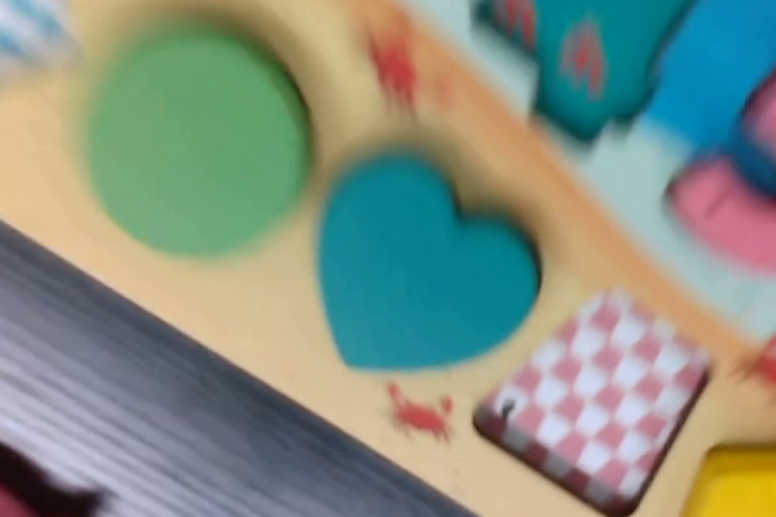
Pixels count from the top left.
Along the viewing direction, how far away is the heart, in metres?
It's roughly 0.16 meters from the lens.
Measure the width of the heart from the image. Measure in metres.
0.04 meters wide.
